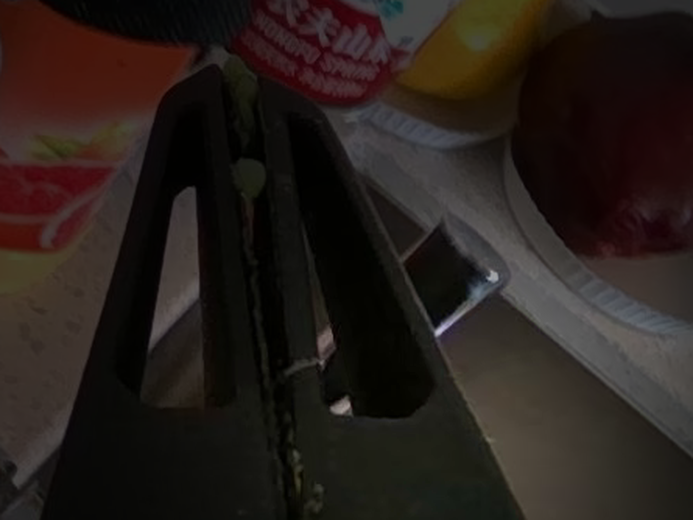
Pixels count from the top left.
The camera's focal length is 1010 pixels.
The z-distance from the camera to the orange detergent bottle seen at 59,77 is 18.3 centimetres.
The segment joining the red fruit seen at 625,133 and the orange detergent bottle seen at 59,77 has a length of 23.5 centimetres.
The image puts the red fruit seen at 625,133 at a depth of 36.5 centimetres.
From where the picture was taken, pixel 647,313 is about 38.6 centimetres away.
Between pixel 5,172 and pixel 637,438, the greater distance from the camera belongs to pixel 637,438.
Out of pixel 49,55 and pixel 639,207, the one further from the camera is pixel 639,207.
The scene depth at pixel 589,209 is 37.5 centimetres.
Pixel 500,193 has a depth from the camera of 39.8 centimetres.
